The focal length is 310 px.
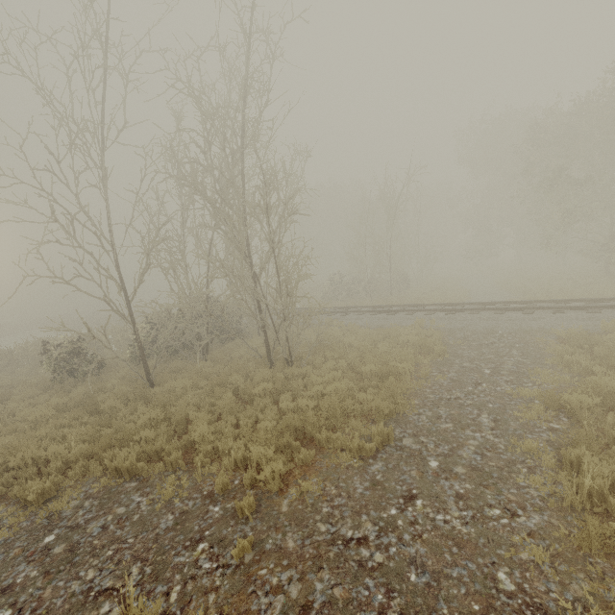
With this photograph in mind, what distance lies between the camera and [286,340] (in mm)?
11477

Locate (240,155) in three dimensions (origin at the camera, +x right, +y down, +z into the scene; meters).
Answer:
(-2.69, -6.14, 12.40)

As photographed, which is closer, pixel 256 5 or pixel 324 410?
pixel 324 410

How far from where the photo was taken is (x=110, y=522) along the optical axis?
5.61 m

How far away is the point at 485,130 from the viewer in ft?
107

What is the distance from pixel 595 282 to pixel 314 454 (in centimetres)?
2150

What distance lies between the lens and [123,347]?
66.6 feet

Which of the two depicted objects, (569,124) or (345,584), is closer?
(345,584)

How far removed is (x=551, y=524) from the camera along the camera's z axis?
170 inches

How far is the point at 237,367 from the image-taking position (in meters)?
12.1

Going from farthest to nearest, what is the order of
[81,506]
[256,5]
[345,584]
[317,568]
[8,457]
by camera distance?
[256,5] → [8,457] → [81,506] → [317,568] → [345,584]

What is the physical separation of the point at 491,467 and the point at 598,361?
5526 mm

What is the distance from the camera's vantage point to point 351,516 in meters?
4.96

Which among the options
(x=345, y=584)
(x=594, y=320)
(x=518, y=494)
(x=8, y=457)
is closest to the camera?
(x=345, y=584)

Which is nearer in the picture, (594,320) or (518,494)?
(518,494)

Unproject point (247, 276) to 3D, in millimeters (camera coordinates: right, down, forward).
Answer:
(-2496, -1298, 12781)

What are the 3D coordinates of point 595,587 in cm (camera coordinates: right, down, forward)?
(322, 313, 344)

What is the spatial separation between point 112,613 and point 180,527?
133cm

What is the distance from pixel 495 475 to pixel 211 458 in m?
5.80

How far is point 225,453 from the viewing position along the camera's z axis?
6.96 metres

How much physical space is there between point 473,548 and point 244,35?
1619 centimetres

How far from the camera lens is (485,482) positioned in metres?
5.23
